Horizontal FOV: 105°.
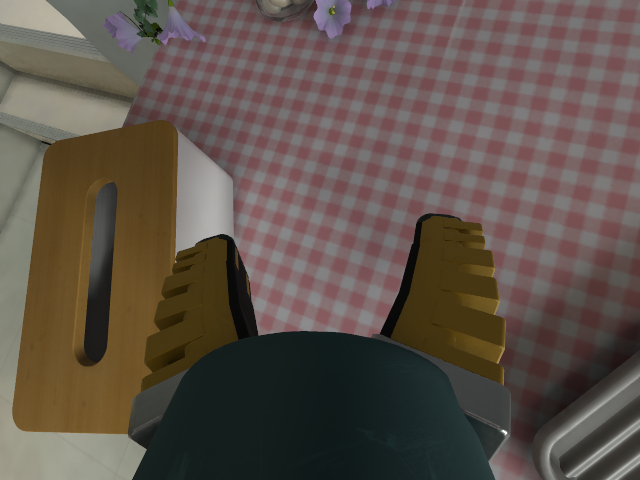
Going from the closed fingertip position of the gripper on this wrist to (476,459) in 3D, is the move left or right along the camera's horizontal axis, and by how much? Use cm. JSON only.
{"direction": "right", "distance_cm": 2.2}

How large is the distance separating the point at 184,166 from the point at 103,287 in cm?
15.6

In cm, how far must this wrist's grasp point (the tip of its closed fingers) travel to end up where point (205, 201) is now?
15.7

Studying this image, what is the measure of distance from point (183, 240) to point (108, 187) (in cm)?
14.8

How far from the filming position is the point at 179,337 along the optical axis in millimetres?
69

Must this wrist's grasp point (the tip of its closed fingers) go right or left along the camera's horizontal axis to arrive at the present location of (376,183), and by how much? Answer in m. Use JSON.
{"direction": "right", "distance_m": 0.057}

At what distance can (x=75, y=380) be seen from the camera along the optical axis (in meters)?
0.172

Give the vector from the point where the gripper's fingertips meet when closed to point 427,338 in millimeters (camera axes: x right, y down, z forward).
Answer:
(23, 14, -59)

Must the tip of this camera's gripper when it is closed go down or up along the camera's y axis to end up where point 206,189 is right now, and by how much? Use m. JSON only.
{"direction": "up", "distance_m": 0.056}

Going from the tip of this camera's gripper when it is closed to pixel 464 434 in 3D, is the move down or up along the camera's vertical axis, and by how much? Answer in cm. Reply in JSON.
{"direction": "down", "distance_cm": 2.2}

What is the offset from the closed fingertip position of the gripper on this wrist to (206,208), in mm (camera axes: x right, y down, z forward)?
(-105, -38, 107)

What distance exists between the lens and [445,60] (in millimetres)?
265

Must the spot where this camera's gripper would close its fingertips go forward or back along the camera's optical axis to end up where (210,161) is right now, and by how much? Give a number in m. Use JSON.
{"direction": "forward", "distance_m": 0.122}

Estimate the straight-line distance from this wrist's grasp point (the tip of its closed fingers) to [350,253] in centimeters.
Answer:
13.6

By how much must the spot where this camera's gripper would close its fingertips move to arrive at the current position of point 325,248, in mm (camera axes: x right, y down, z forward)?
(4, 0, 138)

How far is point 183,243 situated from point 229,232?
0.076 metres

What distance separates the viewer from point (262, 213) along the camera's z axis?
27.5 centimetres

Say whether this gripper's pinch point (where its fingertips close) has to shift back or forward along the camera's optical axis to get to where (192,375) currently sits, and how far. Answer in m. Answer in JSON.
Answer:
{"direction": "back", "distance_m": 0.070}

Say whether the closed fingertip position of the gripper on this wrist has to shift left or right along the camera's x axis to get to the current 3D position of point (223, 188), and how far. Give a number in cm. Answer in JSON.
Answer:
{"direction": "left", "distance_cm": 10.4}

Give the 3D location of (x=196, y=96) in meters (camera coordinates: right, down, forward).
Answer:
(-0.158, -0.183, 0.316)
